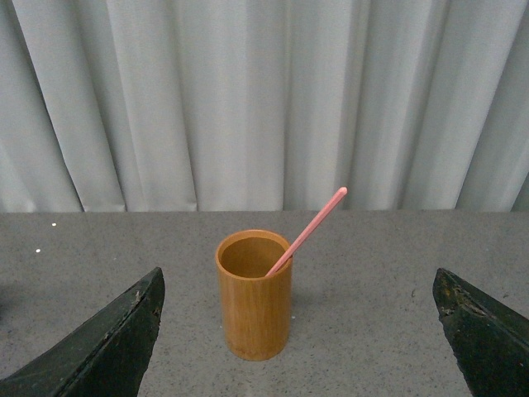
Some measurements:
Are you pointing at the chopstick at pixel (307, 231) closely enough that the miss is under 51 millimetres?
No.
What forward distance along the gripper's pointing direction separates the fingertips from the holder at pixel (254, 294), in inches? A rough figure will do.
Still 6 inches.
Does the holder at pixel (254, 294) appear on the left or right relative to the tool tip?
From what I can see, left.
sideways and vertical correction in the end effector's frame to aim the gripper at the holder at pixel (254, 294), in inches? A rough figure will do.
It's 1 inch to the left and 7 inches down.
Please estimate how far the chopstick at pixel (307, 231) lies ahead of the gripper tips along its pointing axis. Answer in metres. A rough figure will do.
Something like 0.18 metres.
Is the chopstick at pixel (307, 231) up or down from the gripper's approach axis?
Move the gripper down.
